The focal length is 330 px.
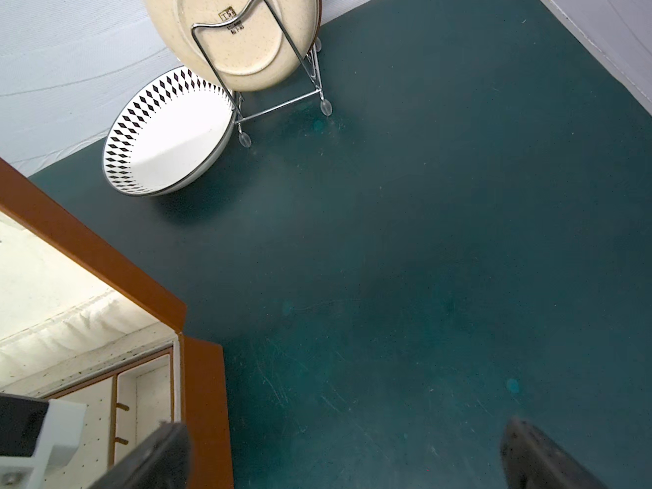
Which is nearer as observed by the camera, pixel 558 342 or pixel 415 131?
pixel 558 342

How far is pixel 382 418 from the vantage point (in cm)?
27.2

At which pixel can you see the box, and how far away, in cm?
(209, 427), 28.7 cm

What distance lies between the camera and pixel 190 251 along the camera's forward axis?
0.417 m

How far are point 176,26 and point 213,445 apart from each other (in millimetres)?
395

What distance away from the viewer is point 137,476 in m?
0.074

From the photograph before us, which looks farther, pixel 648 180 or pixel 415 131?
pixel 415 131

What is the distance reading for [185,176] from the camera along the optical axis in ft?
1.389

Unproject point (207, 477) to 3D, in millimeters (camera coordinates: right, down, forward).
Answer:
(-95, 175, 266)

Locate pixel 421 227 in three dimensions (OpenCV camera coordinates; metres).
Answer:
(0.097, -0.016, 0.333)

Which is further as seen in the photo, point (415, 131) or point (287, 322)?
point (415, 131)

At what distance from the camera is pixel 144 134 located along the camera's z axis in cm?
52.1

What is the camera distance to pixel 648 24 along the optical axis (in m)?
0.319

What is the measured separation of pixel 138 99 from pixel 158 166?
112 mm

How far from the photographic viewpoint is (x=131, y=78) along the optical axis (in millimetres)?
553

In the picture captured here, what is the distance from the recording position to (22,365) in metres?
0.332

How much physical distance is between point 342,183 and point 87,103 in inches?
18.67

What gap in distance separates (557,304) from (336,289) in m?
0.193
